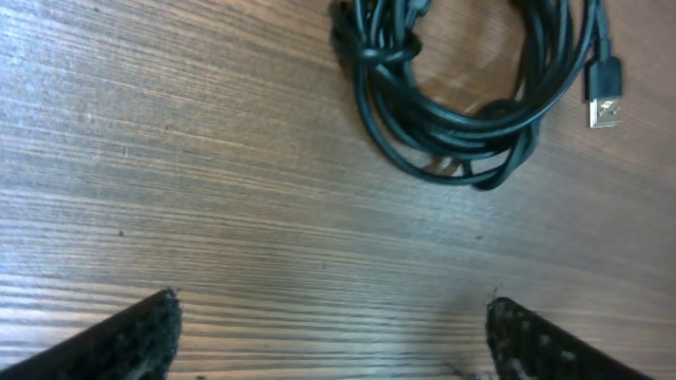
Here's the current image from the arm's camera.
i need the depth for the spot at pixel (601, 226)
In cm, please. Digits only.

25.9

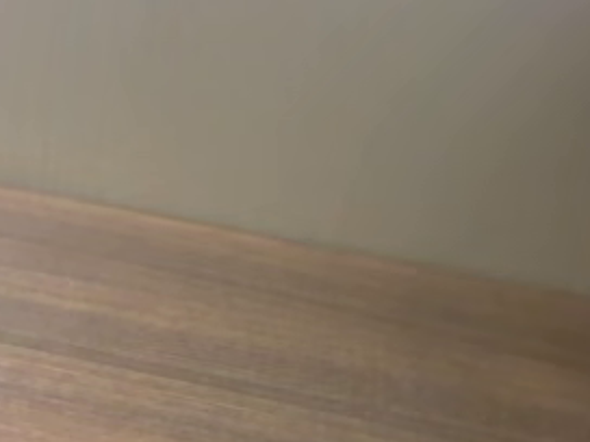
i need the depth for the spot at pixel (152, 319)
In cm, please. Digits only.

47.2

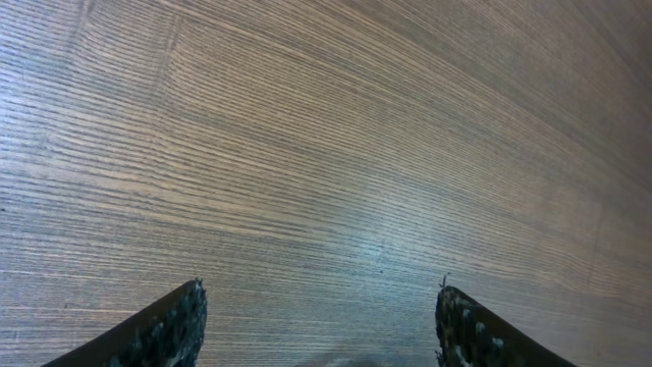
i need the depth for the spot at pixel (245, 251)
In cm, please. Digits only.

18.3

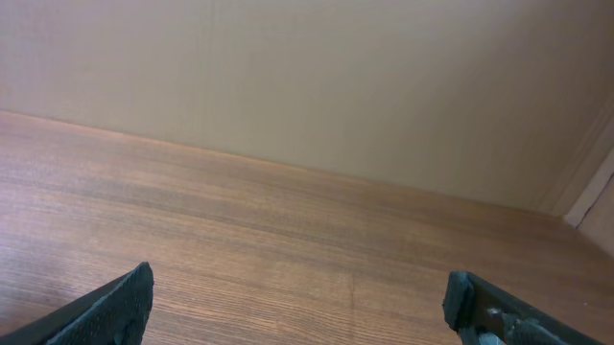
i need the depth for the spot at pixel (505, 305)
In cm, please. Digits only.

7.2

